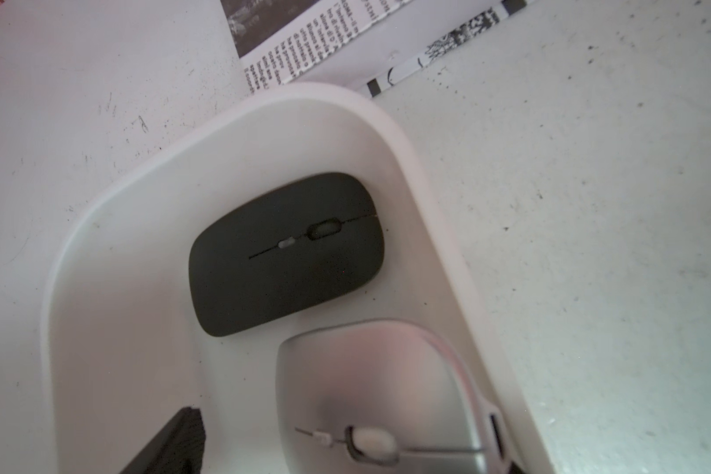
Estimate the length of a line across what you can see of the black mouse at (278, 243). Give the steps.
True span ~ 5.6 cm
Opposite edges: (261, 195), (303, 309)
Span in the image = sqrt((303 - 261)**2 + (309 - 195)**2) = 121 px
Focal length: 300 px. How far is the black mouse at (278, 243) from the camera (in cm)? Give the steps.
Distance = focal length * true span / span in the image = 300 * 5.6 / 121 = 13.9 cm
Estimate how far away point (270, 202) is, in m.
0.145
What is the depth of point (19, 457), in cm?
21.3
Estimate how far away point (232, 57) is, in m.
0.199
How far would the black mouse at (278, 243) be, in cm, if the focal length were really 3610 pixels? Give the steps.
Distance = focal length * true span / span in the image = 3610 * 5.6 / 121 = 167.1 cm
